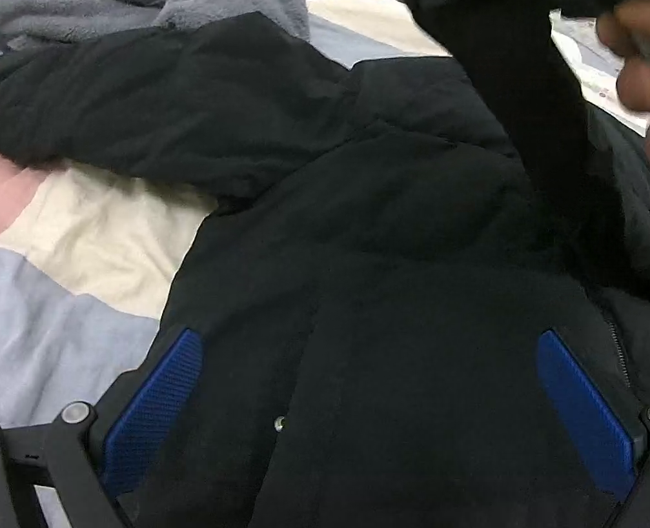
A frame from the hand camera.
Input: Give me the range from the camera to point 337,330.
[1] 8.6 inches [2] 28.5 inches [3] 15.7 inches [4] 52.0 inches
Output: [1]
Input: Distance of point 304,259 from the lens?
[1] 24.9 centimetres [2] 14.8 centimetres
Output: [1]
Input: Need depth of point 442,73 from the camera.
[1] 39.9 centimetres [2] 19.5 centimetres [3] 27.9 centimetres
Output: [1]
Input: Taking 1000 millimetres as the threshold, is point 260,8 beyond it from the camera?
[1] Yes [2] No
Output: [2]
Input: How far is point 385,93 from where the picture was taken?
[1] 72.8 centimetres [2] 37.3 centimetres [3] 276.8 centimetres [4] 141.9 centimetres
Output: [2]
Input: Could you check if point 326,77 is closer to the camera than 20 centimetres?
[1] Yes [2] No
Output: [2]
